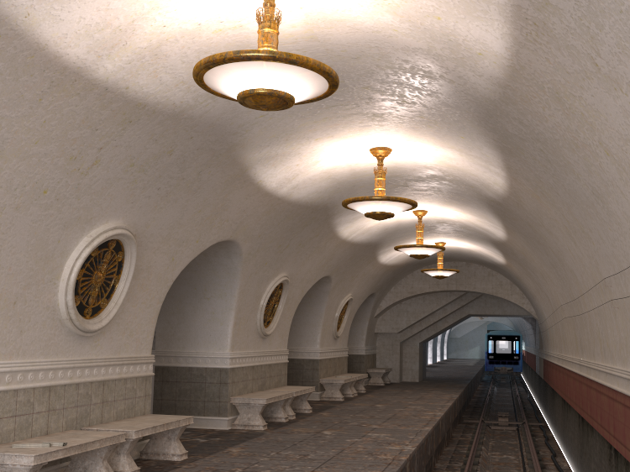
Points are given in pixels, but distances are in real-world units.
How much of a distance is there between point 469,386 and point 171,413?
15972 millimetres

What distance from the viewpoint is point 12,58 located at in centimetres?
531

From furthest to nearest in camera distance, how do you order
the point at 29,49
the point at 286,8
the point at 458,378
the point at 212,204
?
the point at 458,378 → the point at 212,204 → the point at 286,8 → the point at 29,49

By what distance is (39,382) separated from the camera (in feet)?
23.5

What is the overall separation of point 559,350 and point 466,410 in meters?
10.7

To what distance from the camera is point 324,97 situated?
5458 mm

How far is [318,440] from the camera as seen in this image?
35.2 feet

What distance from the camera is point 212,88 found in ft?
17.6

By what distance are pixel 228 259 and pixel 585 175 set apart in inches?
255

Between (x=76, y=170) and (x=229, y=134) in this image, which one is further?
(x=229, y=134)

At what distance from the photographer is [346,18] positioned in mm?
5930

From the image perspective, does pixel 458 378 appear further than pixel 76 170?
Yes

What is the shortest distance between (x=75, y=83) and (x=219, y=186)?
11.0ft

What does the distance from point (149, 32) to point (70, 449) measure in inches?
143

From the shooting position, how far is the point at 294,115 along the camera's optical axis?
827 centimetres

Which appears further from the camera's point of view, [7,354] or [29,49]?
[7,354]

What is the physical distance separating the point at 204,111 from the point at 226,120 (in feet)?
1.43

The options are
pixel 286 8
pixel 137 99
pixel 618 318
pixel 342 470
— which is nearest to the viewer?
pixel 286 8

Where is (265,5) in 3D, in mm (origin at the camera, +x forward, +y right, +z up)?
(5283, -339, 1604)

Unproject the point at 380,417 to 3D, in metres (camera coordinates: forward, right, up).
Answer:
(13.94, 1.23, -3.44)

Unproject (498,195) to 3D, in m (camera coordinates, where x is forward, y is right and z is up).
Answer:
(10.68, 2.66, 0.59)

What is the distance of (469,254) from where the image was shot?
21248 mm

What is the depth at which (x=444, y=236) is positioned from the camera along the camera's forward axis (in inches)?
710
